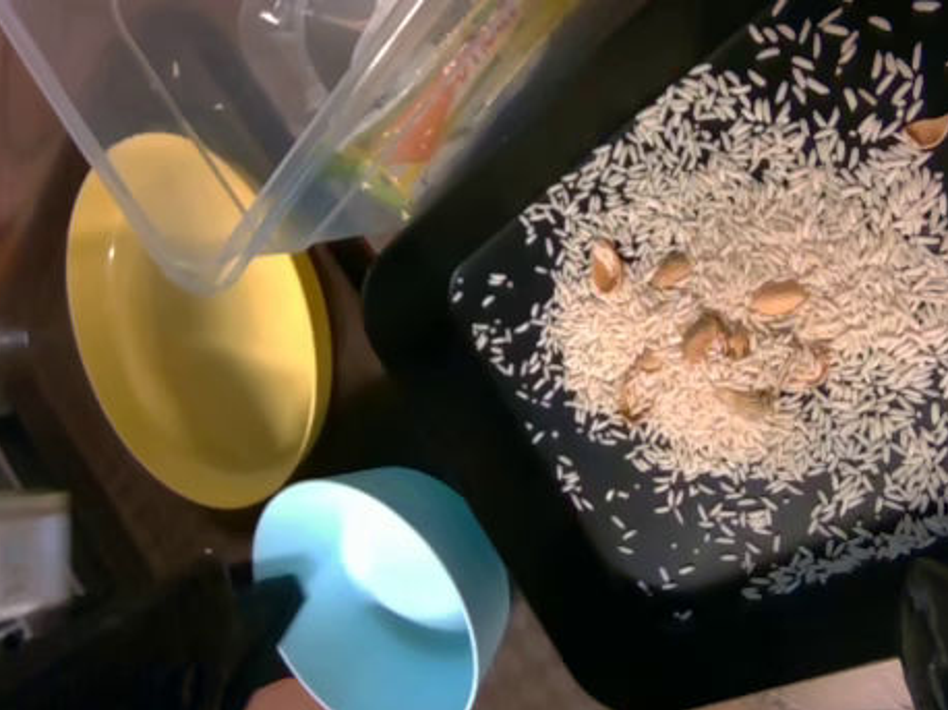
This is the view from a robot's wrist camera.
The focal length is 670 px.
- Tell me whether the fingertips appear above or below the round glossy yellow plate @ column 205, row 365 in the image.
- The fingertips appear below the round glossy yellow plate @ column 205, row 365 in the image.
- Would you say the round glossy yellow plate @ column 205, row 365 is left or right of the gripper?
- My answer: left.
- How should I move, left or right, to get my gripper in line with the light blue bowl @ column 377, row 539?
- I'd say left.
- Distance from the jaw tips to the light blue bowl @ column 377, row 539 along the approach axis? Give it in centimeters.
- It's 18.4 cm.
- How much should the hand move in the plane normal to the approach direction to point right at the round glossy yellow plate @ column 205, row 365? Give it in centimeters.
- Move 18.6 cm to the left and 7.3 cm down.
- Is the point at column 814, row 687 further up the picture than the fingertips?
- No.
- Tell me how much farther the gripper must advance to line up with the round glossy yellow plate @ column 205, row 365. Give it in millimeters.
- I'd say 247 mm.
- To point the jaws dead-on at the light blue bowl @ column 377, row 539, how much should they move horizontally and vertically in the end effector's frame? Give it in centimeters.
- The alignment correction needed for the light blue bowl @ column 377, row 539 in the gripper's own frame is 8.6 cm to the left and 13.4 cm down.
